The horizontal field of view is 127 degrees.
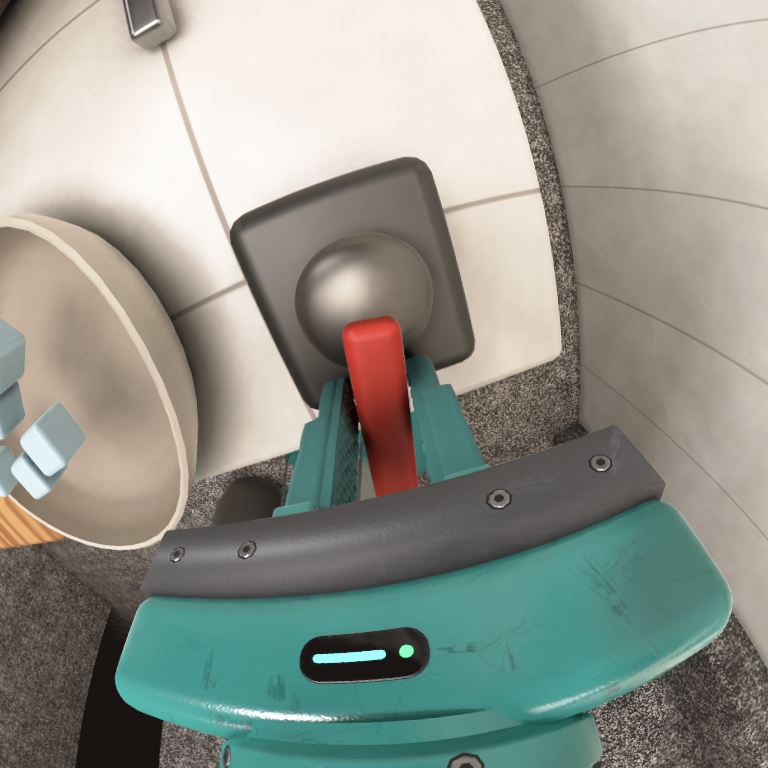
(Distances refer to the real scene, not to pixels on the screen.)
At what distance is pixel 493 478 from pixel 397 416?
6.8 cm

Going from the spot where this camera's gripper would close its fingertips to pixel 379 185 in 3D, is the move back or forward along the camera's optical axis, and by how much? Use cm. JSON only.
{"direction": "back", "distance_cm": 3.4}

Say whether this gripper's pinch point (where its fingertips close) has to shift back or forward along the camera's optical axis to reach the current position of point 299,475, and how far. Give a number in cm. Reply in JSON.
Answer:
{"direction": "back", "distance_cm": 5.4}

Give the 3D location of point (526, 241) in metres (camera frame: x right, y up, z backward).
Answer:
(0.106, 0.106, -0.228)

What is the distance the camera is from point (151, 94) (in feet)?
0.452

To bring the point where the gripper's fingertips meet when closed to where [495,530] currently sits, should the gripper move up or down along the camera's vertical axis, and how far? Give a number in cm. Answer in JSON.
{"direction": "down", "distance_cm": 2.3}

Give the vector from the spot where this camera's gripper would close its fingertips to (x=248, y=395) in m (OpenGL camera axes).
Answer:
(-0.105, -0.008, -0.104)

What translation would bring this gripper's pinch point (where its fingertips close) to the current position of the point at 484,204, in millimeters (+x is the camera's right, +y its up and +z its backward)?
(71, 126, -59)

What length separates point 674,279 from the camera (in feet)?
1.900

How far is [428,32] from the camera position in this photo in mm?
146

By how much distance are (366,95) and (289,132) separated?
55mm

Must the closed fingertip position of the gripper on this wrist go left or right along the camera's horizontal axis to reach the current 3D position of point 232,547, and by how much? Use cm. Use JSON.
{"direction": "left", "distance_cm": 3.1}

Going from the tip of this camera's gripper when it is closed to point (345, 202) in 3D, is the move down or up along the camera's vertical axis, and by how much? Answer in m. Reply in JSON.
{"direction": "up", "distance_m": 0.071}

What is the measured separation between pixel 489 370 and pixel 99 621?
10.180ft

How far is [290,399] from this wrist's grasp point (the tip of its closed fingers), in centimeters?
13.2

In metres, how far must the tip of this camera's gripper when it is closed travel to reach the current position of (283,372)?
0.124

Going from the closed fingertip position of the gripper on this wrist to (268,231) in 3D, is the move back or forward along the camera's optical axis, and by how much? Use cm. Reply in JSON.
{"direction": "back", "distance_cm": 3.2}

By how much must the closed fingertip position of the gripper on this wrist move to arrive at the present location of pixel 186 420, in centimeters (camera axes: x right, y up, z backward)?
(-12.4, -2.2, -4.2)

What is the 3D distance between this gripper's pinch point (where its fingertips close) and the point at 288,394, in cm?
13.1

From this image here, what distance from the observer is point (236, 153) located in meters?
0.174
